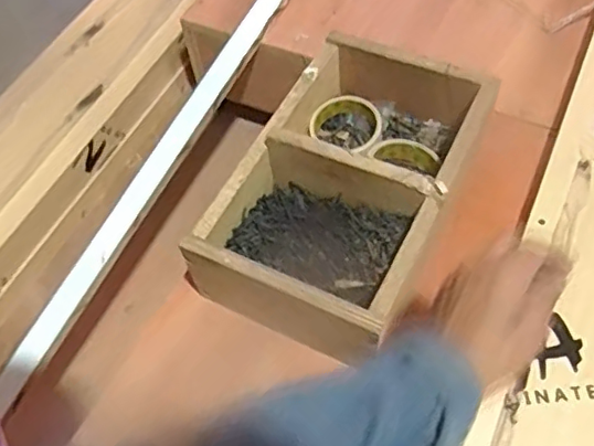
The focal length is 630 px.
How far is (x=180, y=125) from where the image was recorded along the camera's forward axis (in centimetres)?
87.3

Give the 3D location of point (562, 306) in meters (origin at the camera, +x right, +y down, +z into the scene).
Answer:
(0.271, 0.085, 0.646)

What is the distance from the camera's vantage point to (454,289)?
425mm

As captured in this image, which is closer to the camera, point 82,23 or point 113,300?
point 113,300

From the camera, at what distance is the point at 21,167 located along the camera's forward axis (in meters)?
0.97

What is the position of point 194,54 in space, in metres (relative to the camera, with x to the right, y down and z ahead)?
(-0.180, -0.297, 1.117)

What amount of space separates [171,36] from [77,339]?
528 mm

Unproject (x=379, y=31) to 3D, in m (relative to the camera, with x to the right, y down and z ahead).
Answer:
(0.124, -0.289, 0.953)

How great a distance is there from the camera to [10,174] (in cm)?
96.2

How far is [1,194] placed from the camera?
94.1 centimetres

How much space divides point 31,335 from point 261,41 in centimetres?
51.8

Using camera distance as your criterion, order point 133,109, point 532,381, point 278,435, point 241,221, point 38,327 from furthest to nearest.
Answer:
point 133,109, point 38,327, point 241,221, point 532,381, point 278,435

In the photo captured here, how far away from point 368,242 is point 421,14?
465 mm

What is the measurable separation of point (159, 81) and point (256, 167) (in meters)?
0.49

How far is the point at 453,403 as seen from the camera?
1.266 feet

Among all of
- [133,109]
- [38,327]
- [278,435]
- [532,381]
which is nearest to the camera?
[278,435]

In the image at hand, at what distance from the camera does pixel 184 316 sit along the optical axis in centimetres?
71.9

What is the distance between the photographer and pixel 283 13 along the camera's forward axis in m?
0.98

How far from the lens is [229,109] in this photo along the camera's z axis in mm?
1112

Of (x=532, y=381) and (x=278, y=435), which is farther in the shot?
(x=532, y=381)

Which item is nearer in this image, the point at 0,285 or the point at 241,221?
the point at 241,221

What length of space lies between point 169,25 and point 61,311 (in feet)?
1.85

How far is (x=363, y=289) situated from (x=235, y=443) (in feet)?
1.09
